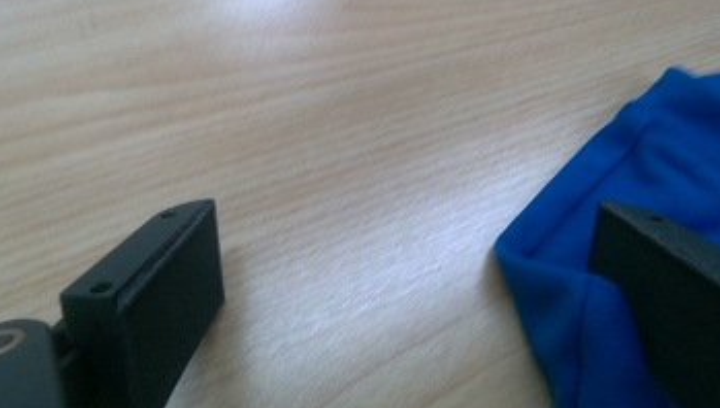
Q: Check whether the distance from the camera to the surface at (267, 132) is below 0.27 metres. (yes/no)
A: yes
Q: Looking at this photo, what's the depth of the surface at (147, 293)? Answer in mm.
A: 65 millimetres
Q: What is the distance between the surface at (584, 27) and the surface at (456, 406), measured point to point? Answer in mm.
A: 126 millimetres
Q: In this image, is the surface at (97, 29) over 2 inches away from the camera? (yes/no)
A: yes
